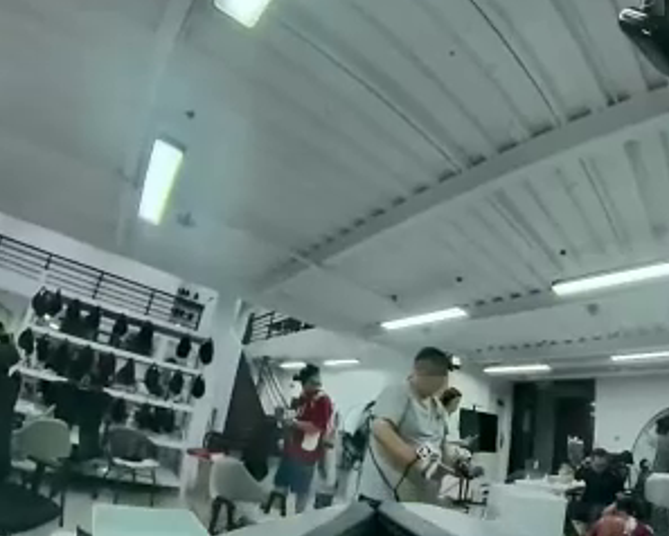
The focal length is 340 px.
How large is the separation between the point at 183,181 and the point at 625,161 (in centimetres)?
346.1

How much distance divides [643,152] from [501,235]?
1335 mm

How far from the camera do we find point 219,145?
8.495 ft

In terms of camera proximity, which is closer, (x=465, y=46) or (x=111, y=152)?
(x=465, y=46)

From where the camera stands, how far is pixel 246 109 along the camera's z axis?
88.18 inches

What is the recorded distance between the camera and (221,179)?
2959 mm

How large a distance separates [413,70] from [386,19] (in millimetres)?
324

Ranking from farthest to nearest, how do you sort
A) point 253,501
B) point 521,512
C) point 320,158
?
point 320,158
point 253,501
point 521,512

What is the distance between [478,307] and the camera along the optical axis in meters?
4.037

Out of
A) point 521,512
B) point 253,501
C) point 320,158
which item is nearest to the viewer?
point 521,512

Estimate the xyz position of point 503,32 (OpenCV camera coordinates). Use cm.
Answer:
(78.5, -119.6, 144.7)

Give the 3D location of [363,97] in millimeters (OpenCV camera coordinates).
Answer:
(161, -1037, 2018)

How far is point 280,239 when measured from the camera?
3.756 metres

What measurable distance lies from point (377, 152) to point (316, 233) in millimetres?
1312

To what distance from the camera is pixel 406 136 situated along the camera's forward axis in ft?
7.238

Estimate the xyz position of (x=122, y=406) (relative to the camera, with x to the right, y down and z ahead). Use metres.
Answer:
(-2.206, 1.326, 3.038)

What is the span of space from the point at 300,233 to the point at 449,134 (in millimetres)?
1893

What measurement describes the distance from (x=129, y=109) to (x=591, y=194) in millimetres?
3405

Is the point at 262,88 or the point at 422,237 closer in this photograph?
the point at 262,88

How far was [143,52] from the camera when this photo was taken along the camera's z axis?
1890 millimetres

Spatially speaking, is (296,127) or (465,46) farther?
(296,127)

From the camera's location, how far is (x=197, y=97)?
2.196 m

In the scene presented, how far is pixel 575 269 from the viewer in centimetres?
294.9
